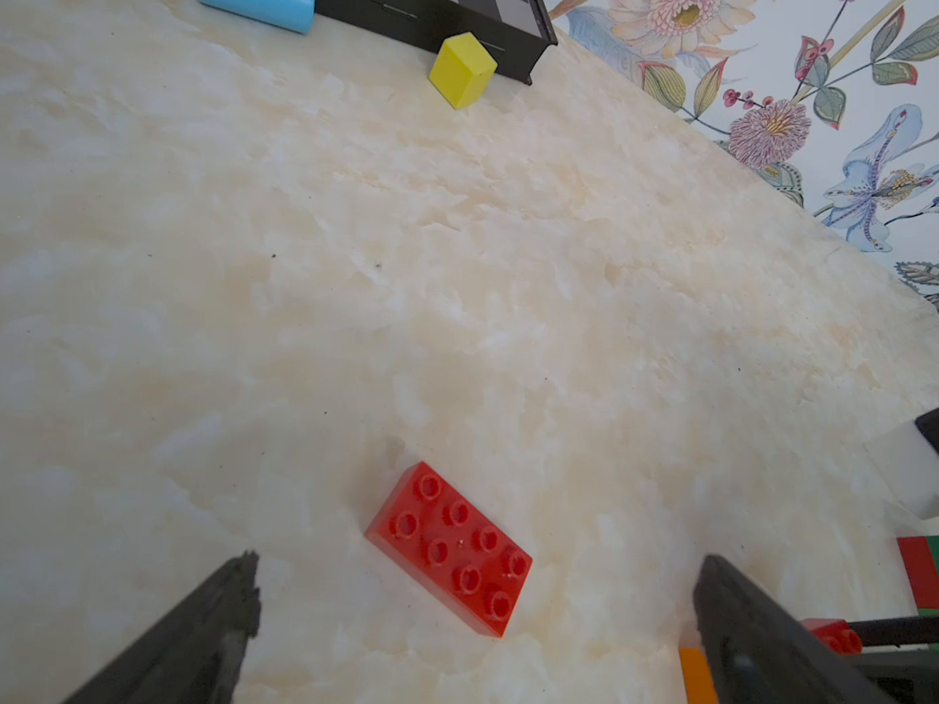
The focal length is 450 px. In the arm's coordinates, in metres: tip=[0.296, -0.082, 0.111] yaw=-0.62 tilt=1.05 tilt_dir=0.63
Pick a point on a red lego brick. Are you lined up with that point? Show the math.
Red lego brick: at (428, 530)
Going straight down, the gripper lands at: (353, 589)
Error right in the picture ≈ 0.022 m
Error up in the picture ≈ 0.019 m
Picture right, in the arm's axes = (cos(yaw), sin(yaw)) = (cos(-0.62), sin(-0.62)) = (0.814, -0.581)
Picture up, in the arm's axes = (-sin(yaw), cos(yaw)) = (0.581, 0.814)
Move = error right × picture right + error up × picture up = 0.022 × (0.814, -0.581) + 0.019 × (0.581, 0.814) = (0.029, 0.003) m
New position = tip + move = (0.296, -0.082) + (0.029, 0.003) = (0.325, -0.079) m
Length of the move = √(0.029² + 0.003²) = 0.029 m
Lined up (within 0.02 m)? 0.029 ≥ 0.02, so no
